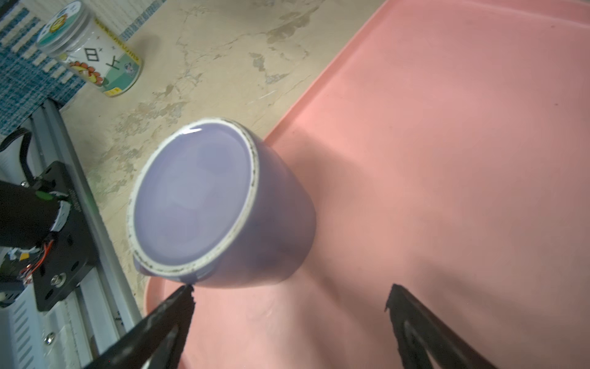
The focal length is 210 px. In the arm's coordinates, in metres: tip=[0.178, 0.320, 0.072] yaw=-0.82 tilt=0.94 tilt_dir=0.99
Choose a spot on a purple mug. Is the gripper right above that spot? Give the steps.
Purple mug: pixel (222, 213)
Spot straight below the gripper: (315, 294)
Gap right in the picture ≈ -0.021 m
Gap up in the picture ≈ 0.032 m
Picture right, in the arm's axes = (cos(yaw), sin(yaw)) = (cos(-0.82), sin(-0.82)) = (0.682, -0.731)
Picture up, in the arm's axes = (-sin(yaw), cos(yaw)) = (0.731, 0.682)
Move = gap right × picture right + gap up × picture up = -0.021 × (0.682, -0.731) + 0.032 × (0.731, 0.682) = (0.009, 0.037) m
New position = tip + move = (0.178, 0.320) + (0.009, 0.037) = (0.187, 0.357) m
Length of the move = √(0.009² + 0.037²) = 0.038 m
Lined up (within 0.02 m)? 0.038 ≥ 0.02, so no
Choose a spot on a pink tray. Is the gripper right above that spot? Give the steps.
Pink tray: pixel (433, 142)
Spot straight below the gripper: (315, 294)
Gap right in the picture ≈ 0.096 m
Gap up in the picture ≈ 0.095 m
Picture right, in the arm's axes = (cos(yaw), sin(yaw)) = (cos(-0.82), sin(-0.82)) = (0.682, -0.731)
Picture up, in the arm's axes = (-sin(yaw), cos(yaw)) = (0.731, 0.682)
Move = gap right × picture right + gap up × picture up = 0.096 × (0.682, -0.731) + 0.095 × (0.731, 0.682) = (0.135, -0.005) m
New position = tip + move = (0.178, 0.320) + (0.135, -0.005) = (0.313, 0.315) m
Length of the move = √(0.135² + (-0.005)²) = 0.135 m
Lined up (within 0.02 m)? 0.135 ≥ 0.02, so no
